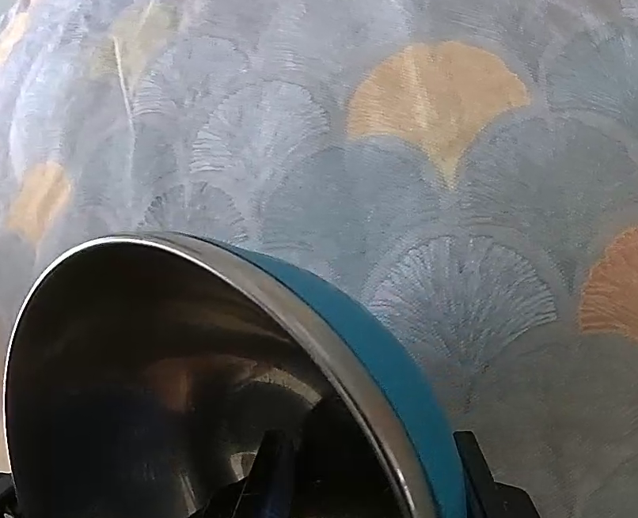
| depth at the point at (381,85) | 16.5 cm. |
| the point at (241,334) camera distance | 13.7 cm. |
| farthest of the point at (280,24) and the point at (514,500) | The point at (280,24). |
